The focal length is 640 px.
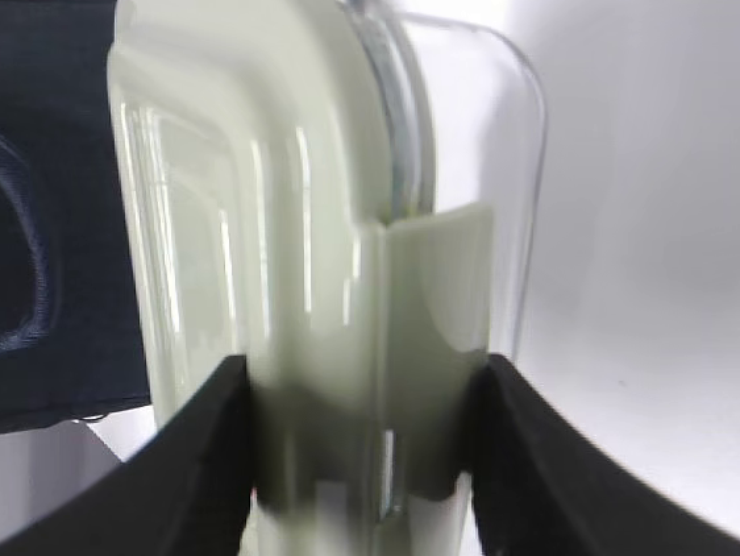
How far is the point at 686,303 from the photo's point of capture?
180mm

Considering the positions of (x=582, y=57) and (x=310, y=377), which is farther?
(x=582, y=57)

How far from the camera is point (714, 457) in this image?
0.181m

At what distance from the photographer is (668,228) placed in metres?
0.181

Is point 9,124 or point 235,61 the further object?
point 9,124

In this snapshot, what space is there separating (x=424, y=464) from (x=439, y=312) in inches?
1.03

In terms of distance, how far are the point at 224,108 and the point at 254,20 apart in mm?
14

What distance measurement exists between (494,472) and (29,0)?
1.004ft

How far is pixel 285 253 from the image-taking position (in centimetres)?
9.5

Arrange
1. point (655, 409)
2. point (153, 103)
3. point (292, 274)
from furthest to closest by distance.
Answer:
point (655, 409)
point (153, 103)
point (292, 274)

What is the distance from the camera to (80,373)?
1.149 ft

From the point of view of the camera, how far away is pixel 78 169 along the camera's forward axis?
32.2 centimetres

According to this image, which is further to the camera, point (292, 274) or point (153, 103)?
point (153, 103)

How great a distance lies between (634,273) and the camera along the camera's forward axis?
191 mm

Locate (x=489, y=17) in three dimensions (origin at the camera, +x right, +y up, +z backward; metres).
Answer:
(0.040, 0.086, -0.214)

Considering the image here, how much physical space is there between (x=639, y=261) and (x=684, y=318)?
20mm

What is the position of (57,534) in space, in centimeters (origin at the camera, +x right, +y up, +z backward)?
(-3.2, -2.6, -6.7)

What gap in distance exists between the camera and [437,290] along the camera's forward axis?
9.3cm

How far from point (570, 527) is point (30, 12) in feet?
1.064

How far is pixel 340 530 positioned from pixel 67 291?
0.901 feet

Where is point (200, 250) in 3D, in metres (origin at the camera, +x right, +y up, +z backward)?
(-0.035, 0.006, -0.133)

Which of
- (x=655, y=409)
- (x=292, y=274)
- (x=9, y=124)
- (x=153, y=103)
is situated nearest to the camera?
(x=292, y=274)

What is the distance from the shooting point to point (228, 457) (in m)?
0.093
